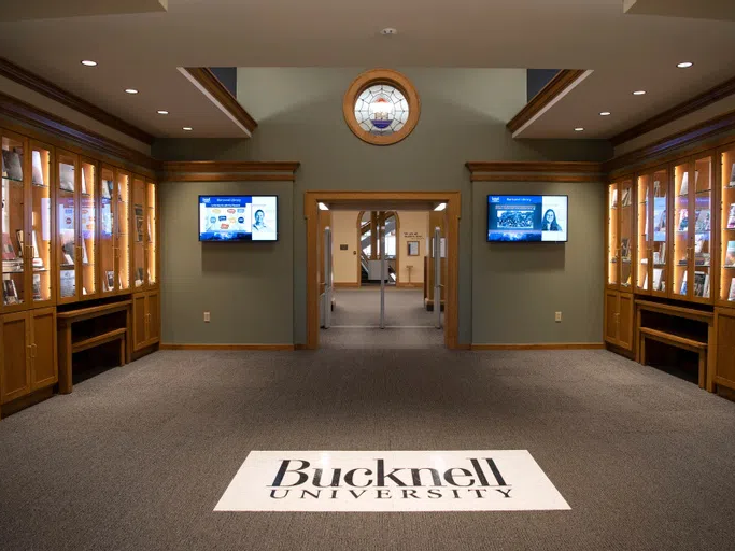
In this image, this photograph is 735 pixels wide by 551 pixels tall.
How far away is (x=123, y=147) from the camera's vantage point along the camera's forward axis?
6.24 metres

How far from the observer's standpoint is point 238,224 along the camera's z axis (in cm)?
726

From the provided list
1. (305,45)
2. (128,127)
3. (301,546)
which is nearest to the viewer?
(301,546)

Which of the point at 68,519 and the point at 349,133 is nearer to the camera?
the point at 68,519

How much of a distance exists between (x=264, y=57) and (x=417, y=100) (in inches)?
135

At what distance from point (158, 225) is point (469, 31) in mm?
5157

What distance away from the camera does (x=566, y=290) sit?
24.2ft

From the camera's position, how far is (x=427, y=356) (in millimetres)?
6914

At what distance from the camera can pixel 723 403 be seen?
4702 mm

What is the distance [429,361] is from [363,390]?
1.64 m

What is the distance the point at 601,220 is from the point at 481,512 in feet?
18.8

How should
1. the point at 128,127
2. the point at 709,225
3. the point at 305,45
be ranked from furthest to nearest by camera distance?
the point at 128,127 > the point at 709,225 > the point at 305,45

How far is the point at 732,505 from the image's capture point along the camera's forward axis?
2779mm

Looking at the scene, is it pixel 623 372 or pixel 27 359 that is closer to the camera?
pixel 27 359

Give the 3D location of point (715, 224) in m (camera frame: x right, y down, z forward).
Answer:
(3.35, -0.49, 5.03)

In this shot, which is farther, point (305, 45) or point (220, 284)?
point (220, 284)

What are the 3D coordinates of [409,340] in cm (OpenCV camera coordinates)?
(65, 101, 823)

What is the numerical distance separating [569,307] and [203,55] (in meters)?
5.61

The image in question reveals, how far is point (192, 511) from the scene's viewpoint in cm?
279

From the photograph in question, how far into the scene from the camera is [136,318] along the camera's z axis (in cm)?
666

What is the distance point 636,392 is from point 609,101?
2999 millimetres

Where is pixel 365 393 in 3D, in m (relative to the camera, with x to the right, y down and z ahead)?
(-0.02, 1.13, 5.09)

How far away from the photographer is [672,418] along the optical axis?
14.0ft
